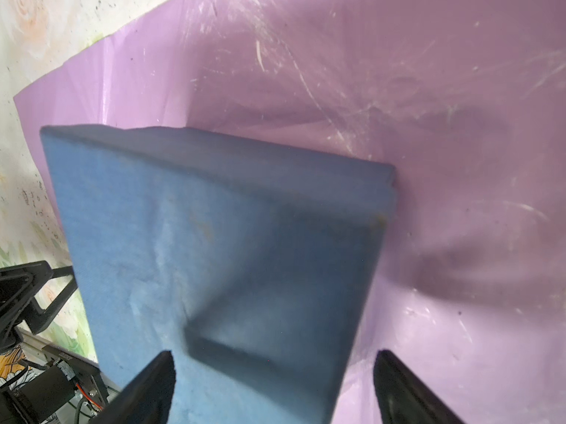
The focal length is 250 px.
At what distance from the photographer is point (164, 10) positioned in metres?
0.142

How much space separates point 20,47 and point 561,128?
0.361m

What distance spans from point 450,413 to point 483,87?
0.099m

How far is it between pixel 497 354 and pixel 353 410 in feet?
0.302

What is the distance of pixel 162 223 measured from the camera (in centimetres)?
7.6

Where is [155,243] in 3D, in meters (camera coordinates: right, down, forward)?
(-0.043, 0.010, 0.081)

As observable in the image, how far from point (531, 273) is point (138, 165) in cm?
14.8

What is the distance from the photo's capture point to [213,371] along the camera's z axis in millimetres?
88

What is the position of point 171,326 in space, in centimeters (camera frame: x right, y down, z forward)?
(-4.2, 4.1, 9.1)

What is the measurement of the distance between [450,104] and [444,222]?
44 mm

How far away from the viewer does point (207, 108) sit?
147 mm

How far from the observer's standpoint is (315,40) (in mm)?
113

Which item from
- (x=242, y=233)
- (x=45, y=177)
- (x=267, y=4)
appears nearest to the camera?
(x=242, y=233)

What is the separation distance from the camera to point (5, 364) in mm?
542

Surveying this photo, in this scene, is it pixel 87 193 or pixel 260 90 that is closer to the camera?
pixel 87 193

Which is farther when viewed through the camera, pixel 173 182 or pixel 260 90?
pixel 260 90

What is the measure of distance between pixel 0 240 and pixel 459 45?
2.056 ft

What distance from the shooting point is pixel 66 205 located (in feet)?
0.328

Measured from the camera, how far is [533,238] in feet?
0.319

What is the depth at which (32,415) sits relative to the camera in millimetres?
331

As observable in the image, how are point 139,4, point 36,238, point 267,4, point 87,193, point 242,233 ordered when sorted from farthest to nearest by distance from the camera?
point 36,238 → point 139,4 → point 267,4 → point 87,193 → point 242,233

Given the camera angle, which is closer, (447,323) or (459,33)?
(459,33)

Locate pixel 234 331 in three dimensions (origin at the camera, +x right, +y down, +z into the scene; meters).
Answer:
(-0.015, 0.035, 0.076)
